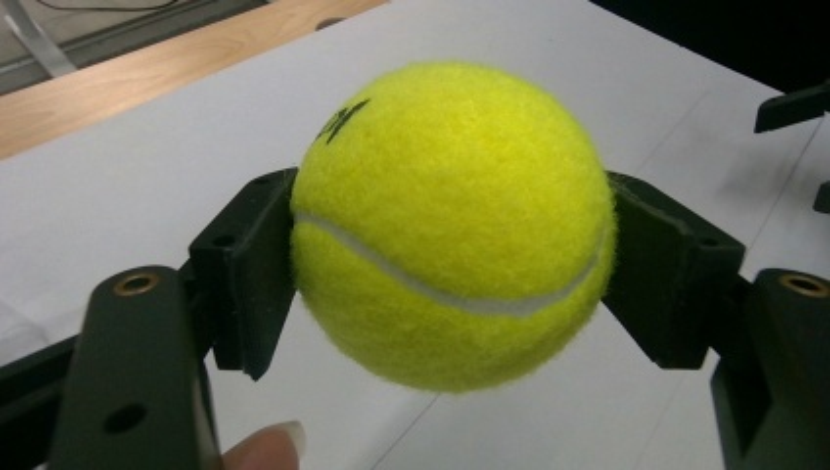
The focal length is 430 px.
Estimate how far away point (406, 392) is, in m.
0.21
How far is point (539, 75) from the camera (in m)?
0.39
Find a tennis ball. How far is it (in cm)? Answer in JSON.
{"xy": [453, 232], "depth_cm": 7.3}
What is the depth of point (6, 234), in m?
0.24
